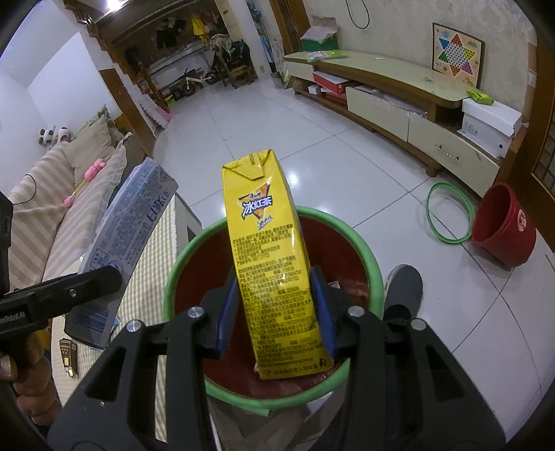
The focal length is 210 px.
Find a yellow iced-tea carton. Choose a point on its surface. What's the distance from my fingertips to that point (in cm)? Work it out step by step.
Where the fingertips would meet: at (278, 276), depth: about 12.9 cm
Yellow iced-tea carton: at (270, 259), depth: about 10.7 cm
Forward = object depth - fingertip depth = 10.7 - 12.9 = -2.2 cm
Right of the fingertips: about -0.4 cm
Down from the fingertips: about -1.6 cm
Straight-line distance = sqrt(forward^2 + right^2 + down^2) = sqrt((-2.2)^2 + (-0.4)^2 + (-1.6)^2) = 2.7 cm
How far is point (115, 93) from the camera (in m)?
1.375
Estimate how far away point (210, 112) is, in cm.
219.6
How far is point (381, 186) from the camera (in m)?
0.854
